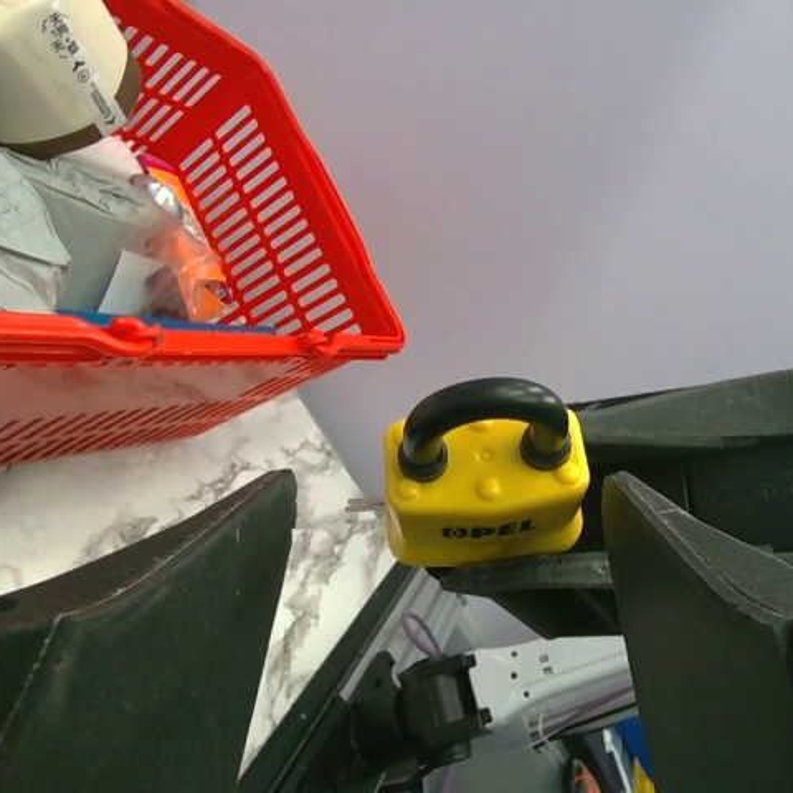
How far do the fingertips need to slide left or right to match up with the yellow keyed padlock at pixel (486, 461), in cm?

1 cm right

Is the gripper to the left of the red basket at pixel (37, 387) in the image?
[a] Yes [b] No

b

If we only count the gripper's forward direction, how far is the red basket at pixel (37, 387) from the fingertips?
[a] 26 cm [b] 14 cm [c] 49 cm

b

